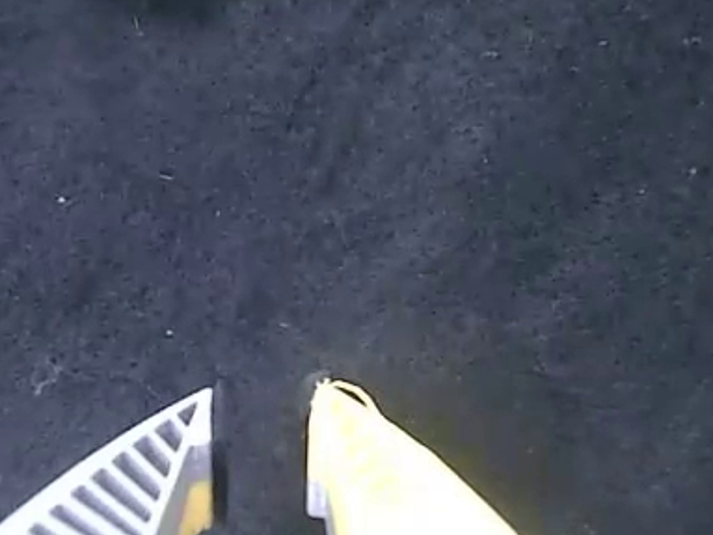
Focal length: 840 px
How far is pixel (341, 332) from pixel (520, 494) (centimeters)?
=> Roughly 4.0 centimeters.
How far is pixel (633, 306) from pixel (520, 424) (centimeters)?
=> Roughly 2.8 centimeters.
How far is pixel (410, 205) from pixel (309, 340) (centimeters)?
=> Roughly 3.0 centimeters.
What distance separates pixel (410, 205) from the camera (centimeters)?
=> Roughly 15.4 centimeters.
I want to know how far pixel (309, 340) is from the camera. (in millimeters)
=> Roughly 148 millimeters.
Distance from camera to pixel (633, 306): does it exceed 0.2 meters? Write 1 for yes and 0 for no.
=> 0
